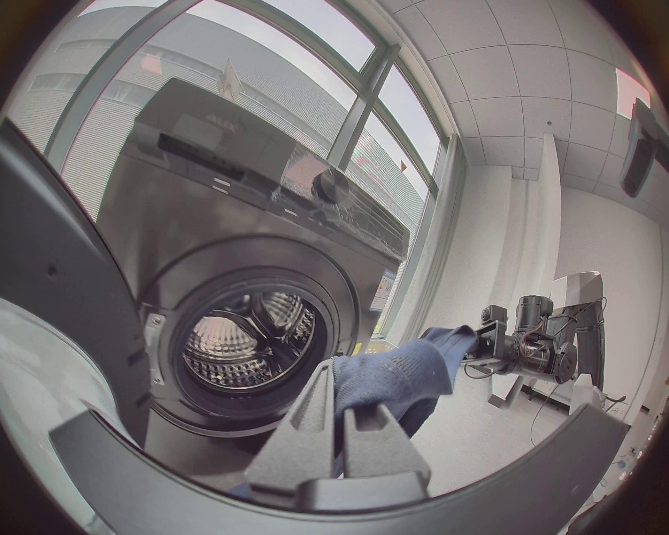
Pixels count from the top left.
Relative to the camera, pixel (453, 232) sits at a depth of 218.3 cm.
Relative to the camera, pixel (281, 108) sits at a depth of 83.2 cm.
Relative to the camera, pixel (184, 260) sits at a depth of 19.0 cm.
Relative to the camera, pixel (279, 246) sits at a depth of 26.7 cm.
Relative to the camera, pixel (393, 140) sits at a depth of 139.8 cm.
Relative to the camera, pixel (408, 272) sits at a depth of 203.2 cm.
